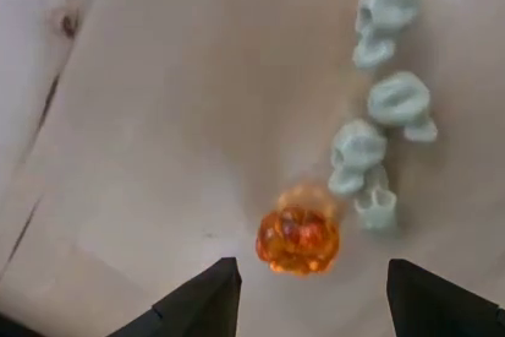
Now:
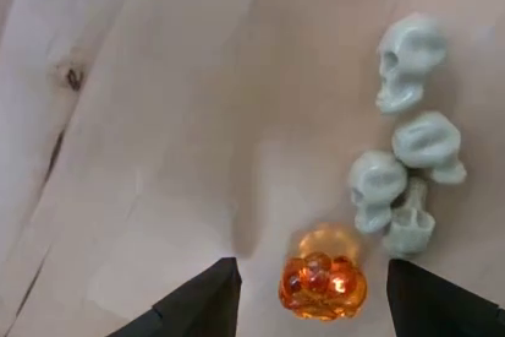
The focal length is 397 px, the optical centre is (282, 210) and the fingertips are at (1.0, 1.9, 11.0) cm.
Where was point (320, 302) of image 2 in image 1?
[295, 255]
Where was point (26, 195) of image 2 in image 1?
[21, 139]
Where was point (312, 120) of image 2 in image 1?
[292, 76]
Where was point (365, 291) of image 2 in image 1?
[337, 245]
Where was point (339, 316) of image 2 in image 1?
[312, 270]
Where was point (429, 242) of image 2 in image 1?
[394, 217]
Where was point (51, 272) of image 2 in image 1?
[45, 217]
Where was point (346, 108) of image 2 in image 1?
[324, 64]
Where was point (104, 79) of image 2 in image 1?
[96, 30]
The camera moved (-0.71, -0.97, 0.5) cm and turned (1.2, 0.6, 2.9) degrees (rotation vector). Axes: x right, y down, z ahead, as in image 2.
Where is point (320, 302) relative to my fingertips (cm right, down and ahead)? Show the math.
In image 1: (295, 255)
Lens distortion: small
With the camera's turn undone = (295, 255) rotated by (-1.2, -0.6, -2.9) degrees = (293, 263)
Parallax in y = 263 - 302 = -39 px
Pixels from centre = 263 - 210 = 53 px
Depth = (focal length * move down - pixels from centre * move ahead) / parallax = (397 * (-0.97) - 53 * 0.5) / (-39) = (-385.09 - 26.5) / (-39) = -411.59 / (-39) = 10.6 cm
Right of the camera = (x - centre x) * depth / focal length = (320 - 282) * 10.6 / 397 = 1.0 cm
Down from the camera = (y - centre y) * depth / focal length = (302 - 210) * 10.6 / 397 = 2.5 cm
From the fingertips = (right, down, depth) - fingertips = (1.0, 2.5, 10.6) - (1.0, 1.9, 11.0) = (0.0, 0.6, -0.4) cm
If I closed now, would that point be between the fingertips? yes
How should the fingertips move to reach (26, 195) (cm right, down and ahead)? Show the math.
In image 1: (21, 139)
Lens distortion: small
With the camera's turn undone = (21, 139) rotated by (-1.2, -0.6, -2.9) degrees = (13, 161)
Parallax in y = 161 - 195 = -34 px
Pixels from centre = 161 - 210 = -49 px
Depth = (focal length * move down - pixels from centre * move ahead) / parallax = (397 * (-0.97) - (-49) * 0.5) / (-34) = (-385.09 - (-24.5)) / (-34) = -360.59 / (-34) = 10.6 cm
Right of the camera = (x - centre x) * depth / focal length = (26 - 282) * 10.6 / 397 = -6.8 cm
Down from the camera = (y - centre y) * depth / focal length = (195 - 210) * 10.6 / 397 = -0.4 cm
From the fingertips = (right, down, depth) - fingertips = (-6.8, -0.4, 10.6) - (1.0, 1.9, 11.0) = (-7.8, -2.3, -0.4) cm
If I closed now, would that point be between the fingertips? no
